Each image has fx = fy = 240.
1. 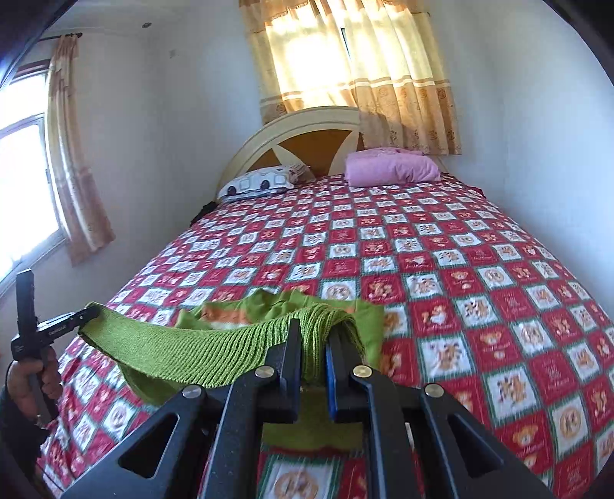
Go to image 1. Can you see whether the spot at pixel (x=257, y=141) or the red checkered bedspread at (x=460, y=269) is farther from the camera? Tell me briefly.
Looks like the spot at pixel (x=257, y=141).
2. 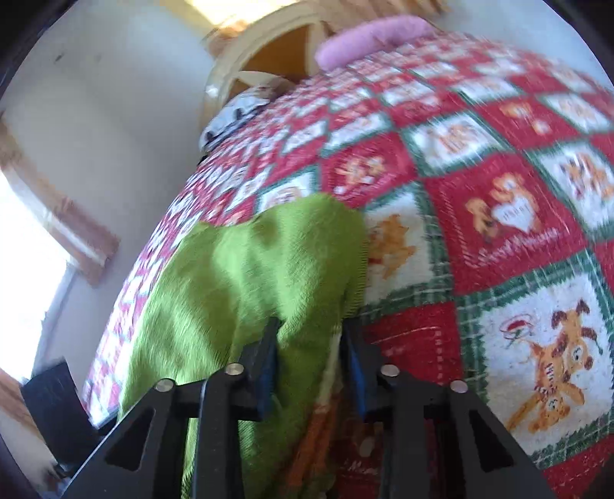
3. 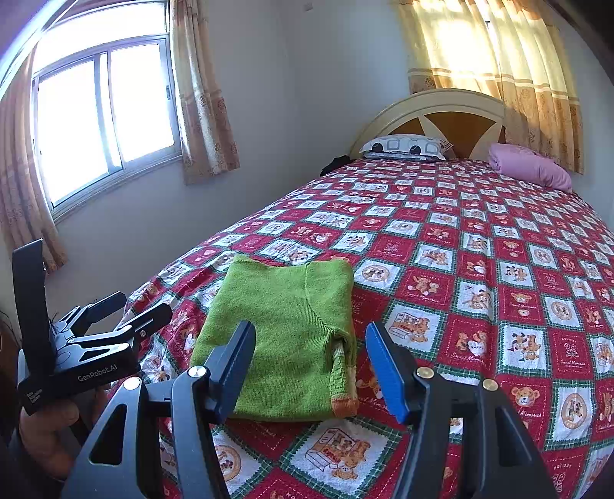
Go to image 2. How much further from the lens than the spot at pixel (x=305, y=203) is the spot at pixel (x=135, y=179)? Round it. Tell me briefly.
Estimated 1.4 metres.
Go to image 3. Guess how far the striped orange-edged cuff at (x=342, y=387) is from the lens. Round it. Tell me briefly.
Maybe 0.2 metres.
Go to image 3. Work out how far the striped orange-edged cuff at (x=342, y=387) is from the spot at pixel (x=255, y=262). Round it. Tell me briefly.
Just about 0.3 metres.
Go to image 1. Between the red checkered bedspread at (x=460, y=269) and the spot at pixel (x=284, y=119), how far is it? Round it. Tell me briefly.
1.6 metres
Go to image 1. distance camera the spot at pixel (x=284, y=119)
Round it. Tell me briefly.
Estimated at 1.5 metres.
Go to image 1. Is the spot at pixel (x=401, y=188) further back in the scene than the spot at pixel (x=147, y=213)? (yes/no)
no
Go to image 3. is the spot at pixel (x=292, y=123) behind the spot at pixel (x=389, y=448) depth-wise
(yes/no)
yes
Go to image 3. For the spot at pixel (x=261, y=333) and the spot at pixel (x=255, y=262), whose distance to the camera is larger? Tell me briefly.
The spot at pixel (x=255, y=262) is deeper.
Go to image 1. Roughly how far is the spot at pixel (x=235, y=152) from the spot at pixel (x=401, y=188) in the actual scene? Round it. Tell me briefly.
The distance is about 1.4 metres.
